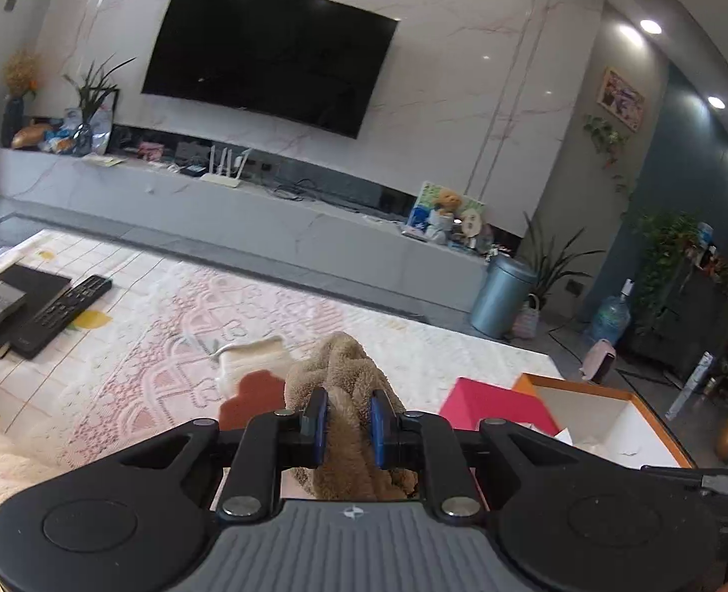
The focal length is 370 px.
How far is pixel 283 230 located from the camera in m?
1.74

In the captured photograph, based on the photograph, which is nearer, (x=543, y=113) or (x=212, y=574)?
(x=212, y=574)

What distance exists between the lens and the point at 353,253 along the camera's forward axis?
183.5cm

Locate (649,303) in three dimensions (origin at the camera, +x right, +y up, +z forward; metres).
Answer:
(2.142, -0.034, 2.203)

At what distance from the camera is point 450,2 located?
4.961ft

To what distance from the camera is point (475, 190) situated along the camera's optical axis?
6.547 feet

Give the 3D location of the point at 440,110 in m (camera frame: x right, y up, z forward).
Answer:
(0.410, 0.986, 1.787)

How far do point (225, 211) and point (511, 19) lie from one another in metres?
1.90

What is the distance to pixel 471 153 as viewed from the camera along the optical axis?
190.1 cm

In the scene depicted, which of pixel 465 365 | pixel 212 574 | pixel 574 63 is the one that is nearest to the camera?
pixel 212 574

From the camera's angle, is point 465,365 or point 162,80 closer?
point 465,365

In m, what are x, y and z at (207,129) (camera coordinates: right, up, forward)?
(-0.812, 0.881, 1.701)

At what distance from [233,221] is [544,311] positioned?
6.720 ft

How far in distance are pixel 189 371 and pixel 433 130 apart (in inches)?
71.59

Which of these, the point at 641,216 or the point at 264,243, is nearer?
the point at 264,243

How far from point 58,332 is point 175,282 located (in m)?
0.23

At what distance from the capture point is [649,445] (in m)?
0.44

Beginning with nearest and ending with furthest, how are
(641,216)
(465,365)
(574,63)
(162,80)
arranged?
(465,365), (162,80), (574,63), (641,216)

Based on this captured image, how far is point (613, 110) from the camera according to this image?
181.2cm

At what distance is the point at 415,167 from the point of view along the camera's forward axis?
75.24 inches

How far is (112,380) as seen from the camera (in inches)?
13.44

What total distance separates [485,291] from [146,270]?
65.52 inches

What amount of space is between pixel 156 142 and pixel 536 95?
2.15 meters
